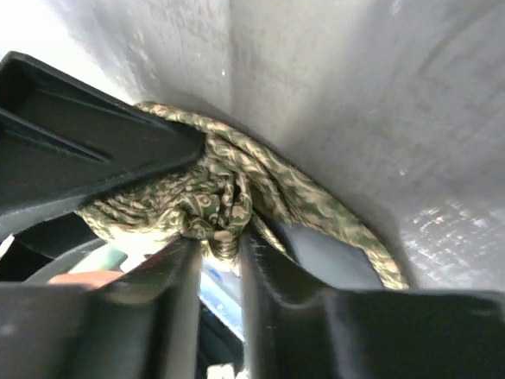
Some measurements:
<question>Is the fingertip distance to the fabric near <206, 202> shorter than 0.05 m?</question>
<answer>Yep</answer>
